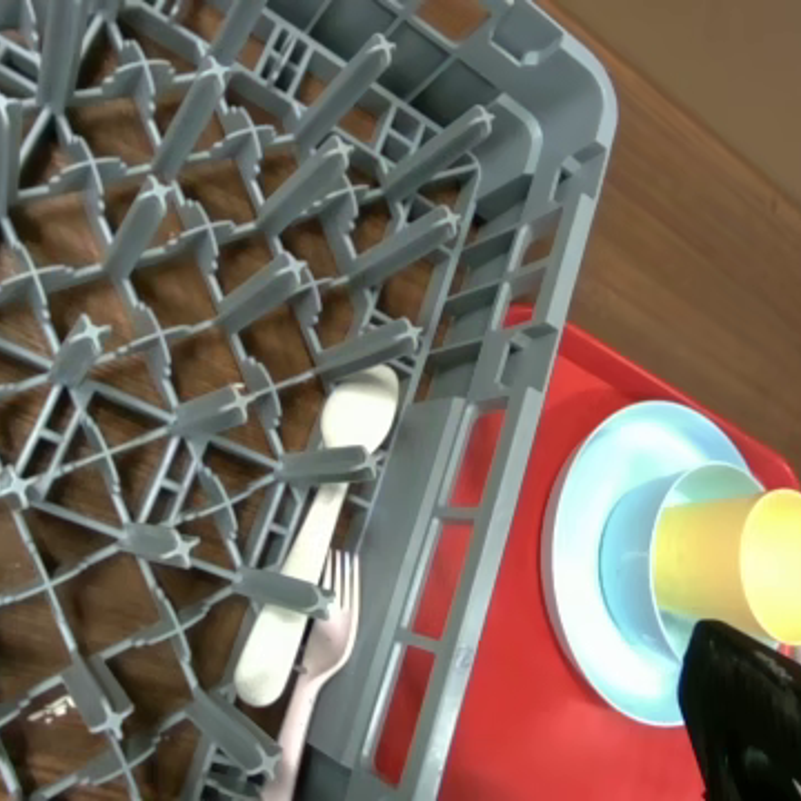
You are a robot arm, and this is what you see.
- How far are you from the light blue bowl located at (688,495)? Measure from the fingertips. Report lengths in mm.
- 354 mm
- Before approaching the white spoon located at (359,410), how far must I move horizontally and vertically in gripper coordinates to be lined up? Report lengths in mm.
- 10 mm right, 78 mm down
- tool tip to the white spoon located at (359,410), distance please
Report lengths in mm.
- 242 mm
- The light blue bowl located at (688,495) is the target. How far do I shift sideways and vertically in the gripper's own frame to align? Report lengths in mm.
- 192 mm right, 145 mm down
